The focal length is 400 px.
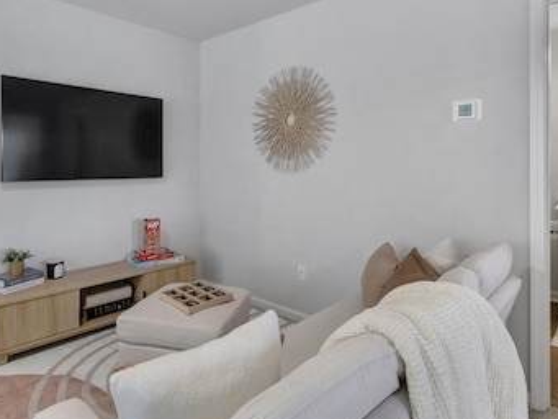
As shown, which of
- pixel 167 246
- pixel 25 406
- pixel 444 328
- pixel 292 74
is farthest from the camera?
pixel 167 246

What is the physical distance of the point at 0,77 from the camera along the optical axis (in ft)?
8.33

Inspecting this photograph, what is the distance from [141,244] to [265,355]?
107 inches

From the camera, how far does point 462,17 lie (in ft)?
7.47

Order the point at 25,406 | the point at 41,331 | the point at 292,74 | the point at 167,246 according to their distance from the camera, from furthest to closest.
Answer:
the point at 167,246 → the point at 292,74 → the point at 41,331 → the point at 25,406

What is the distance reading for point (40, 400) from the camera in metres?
2.17

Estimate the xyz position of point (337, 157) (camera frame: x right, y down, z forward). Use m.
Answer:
(0.41, -0.39, 2.90)

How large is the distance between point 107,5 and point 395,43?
7.04ft

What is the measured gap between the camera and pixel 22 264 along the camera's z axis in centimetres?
270

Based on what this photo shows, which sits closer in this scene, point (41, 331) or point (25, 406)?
point (25, 406)

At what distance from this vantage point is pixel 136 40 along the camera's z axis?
3294 millimetres

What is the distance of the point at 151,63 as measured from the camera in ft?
11.3

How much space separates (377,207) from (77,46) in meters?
2.54

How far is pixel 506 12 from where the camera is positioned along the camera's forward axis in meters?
2.14

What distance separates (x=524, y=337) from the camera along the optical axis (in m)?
2.29

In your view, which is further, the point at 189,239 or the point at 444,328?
the point at 189,239

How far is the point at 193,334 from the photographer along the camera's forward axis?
2097mm

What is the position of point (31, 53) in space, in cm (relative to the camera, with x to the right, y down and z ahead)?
(-178, -113, 268)

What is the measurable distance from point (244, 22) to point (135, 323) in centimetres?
250

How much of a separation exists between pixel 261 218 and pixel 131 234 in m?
1.12

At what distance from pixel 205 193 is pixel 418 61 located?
7.46 ft

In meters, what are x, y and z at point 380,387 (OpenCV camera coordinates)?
(0.21, 0.37, 0.94)

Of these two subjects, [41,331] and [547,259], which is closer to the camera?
[547,259]
